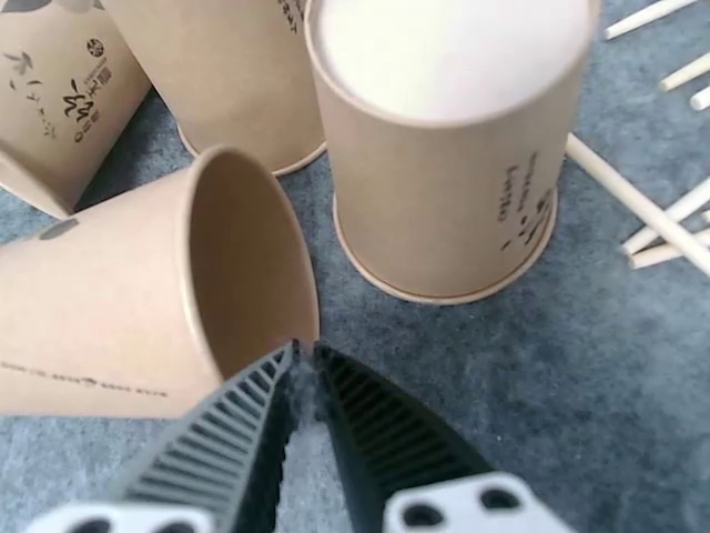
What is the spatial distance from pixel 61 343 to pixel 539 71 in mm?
104

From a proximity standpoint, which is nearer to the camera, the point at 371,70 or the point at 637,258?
the point at 371,70

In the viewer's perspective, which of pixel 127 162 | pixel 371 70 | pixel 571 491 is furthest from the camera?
pixel 127 162

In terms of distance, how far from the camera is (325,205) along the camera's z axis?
6.28 inches

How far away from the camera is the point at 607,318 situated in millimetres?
140

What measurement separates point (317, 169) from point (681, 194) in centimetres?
10.7

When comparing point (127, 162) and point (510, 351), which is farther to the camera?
point (127, 162)

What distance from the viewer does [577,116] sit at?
15.5 cm

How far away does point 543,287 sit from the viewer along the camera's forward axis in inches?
5.69

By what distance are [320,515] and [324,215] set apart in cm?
8.8

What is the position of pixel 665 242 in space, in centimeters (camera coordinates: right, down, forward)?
(9.2, -0.5, 14.4)

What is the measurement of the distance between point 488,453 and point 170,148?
0.503ft

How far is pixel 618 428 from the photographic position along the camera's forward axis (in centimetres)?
13.4

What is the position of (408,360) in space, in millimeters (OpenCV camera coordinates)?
(19, 29, 145)

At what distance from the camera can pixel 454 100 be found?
3.18 inches

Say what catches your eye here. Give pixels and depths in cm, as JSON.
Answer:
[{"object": "upside-down cup", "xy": [448, 144], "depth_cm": 8.3}]

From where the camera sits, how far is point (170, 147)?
0.19 m

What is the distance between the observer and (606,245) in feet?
0.47
